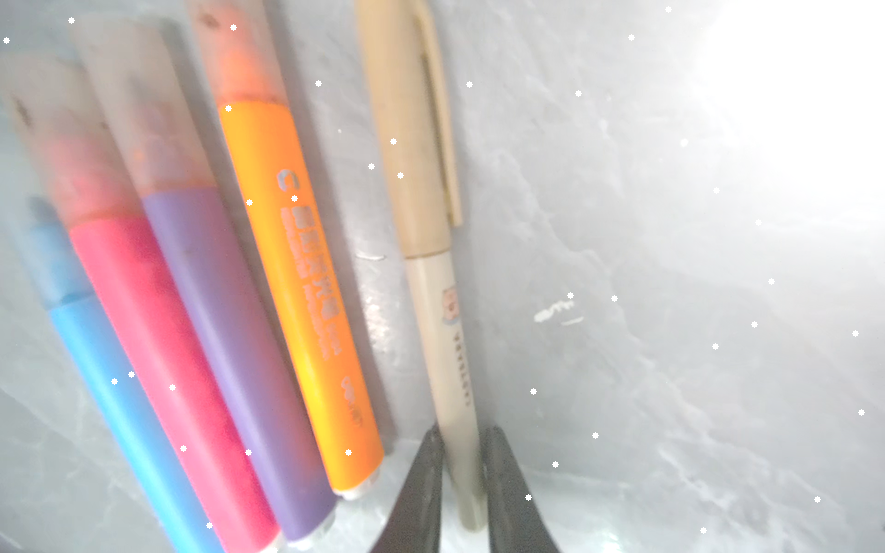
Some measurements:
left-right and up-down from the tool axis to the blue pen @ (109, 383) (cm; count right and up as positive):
(-9.0, 2.7)
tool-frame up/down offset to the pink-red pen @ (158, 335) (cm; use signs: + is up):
3.9
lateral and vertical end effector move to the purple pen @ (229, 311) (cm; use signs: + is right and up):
(-5.7, 4.4)
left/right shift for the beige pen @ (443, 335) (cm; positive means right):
-0.4
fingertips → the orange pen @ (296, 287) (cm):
6.4
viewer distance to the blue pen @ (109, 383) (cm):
8.0
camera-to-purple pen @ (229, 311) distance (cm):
7.7
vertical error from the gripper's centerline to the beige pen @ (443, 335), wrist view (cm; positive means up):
3.8
